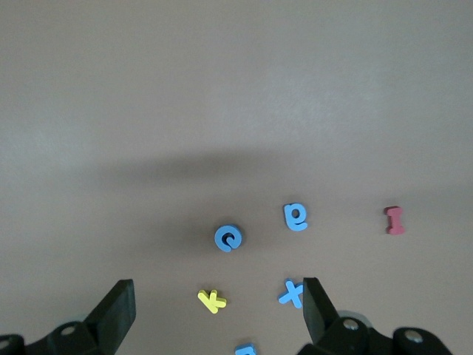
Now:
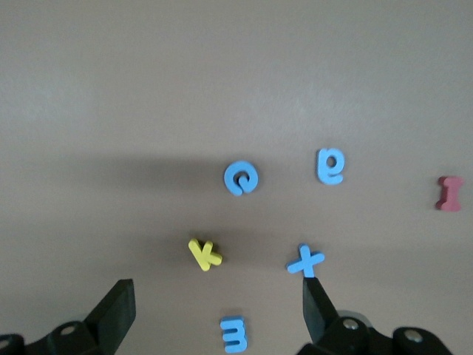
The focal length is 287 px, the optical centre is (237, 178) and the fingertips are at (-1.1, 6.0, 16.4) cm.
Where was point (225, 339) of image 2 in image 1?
out of view
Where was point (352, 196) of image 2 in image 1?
[318, 235]
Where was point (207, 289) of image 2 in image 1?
[219, 327]
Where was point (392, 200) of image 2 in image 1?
[350, 233]
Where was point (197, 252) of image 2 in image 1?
[206, 300]
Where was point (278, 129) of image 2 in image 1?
[250, 195]
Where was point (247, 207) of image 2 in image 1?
[238, 258]
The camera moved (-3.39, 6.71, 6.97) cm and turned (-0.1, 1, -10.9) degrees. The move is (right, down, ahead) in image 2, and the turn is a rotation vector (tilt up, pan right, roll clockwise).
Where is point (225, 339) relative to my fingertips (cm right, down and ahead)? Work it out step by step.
In image 1: out of view, so can't triangulate
Depth by eye ≈ 29.3 cm
Right of the camera ≈ -1.3 cm
Down from the camera ≈ 16.6 cm
Offset = (right, down, depth) - fingertips = (-1.3, 16.6, 29.3) - (-1.1, 6.0, 16.4) = (-0.2, 10.6, 12.9) cm
Is that point where the fingertips would close? no
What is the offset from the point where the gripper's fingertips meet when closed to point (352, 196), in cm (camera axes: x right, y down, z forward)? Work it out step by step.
In image 1: (318, 235)
Lens distortion: small
With the camera's turn undone = (318, 235) rotated by (0.1, -1, 10.9) degrees = (301, 248)
Parallax in y = 248 - 196 = 52 px
Pixels from centre = 248 - 178 = 70 px
Depth = (focal length × move down - pixels from centre × move ahead) / parallax = (287 × 6.71 - 70 × 6.97) / 52 = (1925.77 - 487.9) / 52 = 1437.87 / 52 = 27.7 cm
Right of the camera = (x - centre x) × depth / focal length = (352 - 237) × 27.7 / 287 = 11.1 cm
Down from the camera = (y - centre y) × depth / focal length = (196 - 178) × 27.7 / 287 = 1.7 cm
Offset = (right, down, depth) - fingertips = (11.1, 1.7, 27.7) - (-1.1, 6.0, 16.4) = (12.2, -4.3, 11.3) cm
Is that point where the fingertips would close? no
